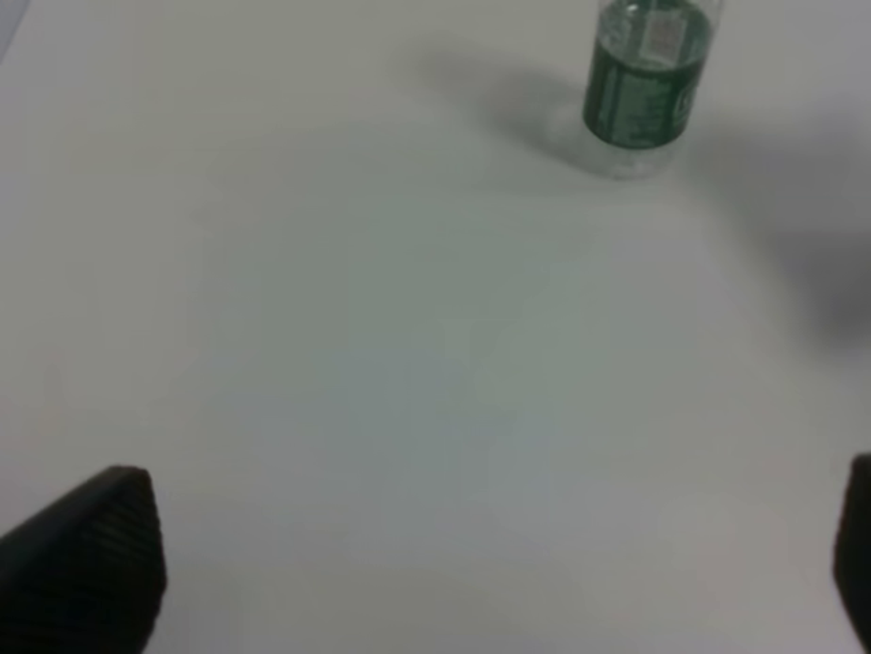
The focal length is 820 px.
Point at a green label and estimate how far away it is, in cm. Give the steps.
Pixel: (636, 109)
Edges: (587, 91), (690, 107)
Apparent size = √((690 − 587)² + (107 − 91)²) = 104 px
Physical size ≈ 4.8 cm
Distance from the camera = focal length × physical size ÷ apparent size = 820 × 4.8 ÷ 104 = 37.8 cm
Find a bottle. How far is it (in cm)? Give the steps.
Pixel: (651, 51)
Edges: (590, 76), (694, 93)
Apparent size = √((694 − 590)² + (93 − 76)²) = 105 px
Physical size ≈ 4.7 cm
Distance from the camera = focal length × physical size ÷ apparent size = 820 × 4.7 ÷ 105 = 36.7 cm
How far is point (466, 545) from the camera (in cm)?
30.8
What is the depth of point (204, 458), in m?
0.327
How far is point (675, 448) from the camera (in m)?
0.331
